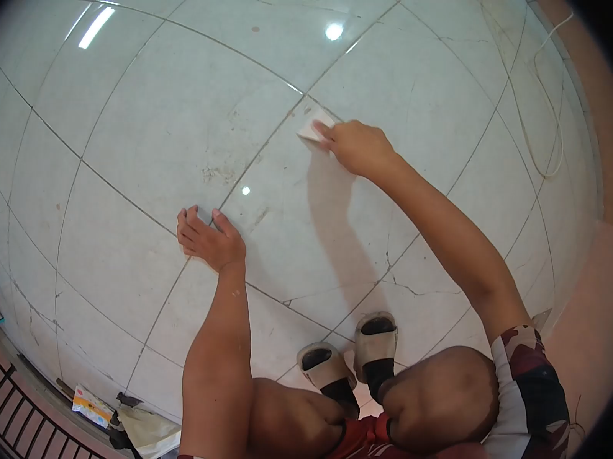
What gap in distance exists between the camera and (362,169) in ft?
1.070

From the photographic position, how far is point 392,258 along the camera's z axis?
21.43 inches

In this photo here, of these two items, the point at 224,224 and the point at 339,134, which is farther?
the point at 224,224

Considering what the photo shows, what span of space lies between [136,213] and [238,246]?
0.267 meters

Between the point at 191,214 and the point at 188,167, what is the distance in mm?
101

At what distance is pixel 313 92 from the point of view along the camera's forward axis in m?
0.418

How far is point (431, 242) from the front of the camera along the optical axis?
0.980 ft

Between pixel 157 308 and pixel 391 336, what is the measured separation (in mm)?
626

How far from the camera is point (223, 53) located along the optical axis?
0.361 metres

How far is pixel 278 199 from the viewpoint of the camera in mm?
474

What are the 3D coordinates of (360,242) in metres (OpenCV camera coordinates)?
(0.122, 0.028, 0.519)

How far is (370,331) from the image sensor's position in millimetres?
558

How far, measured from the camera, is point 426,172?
1.603 feet

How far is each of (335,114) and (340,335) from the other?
53.9cm

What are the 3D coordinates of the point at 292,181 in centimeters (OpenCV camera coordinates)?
(-2.7, -9.6, 46.5)

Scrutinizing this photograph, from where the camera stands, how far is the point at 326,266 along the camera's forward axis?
0.527 meters

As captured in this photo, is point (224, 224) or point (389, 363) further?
point (389, 363)

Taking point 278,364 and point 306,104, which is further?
point 278,364

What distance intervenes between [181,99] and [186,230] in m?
0.275

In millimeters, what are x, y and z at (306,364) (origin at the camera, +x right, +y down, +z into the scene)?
(5, 368, 569)

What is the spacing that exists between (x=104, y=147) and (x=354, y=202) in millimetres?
607
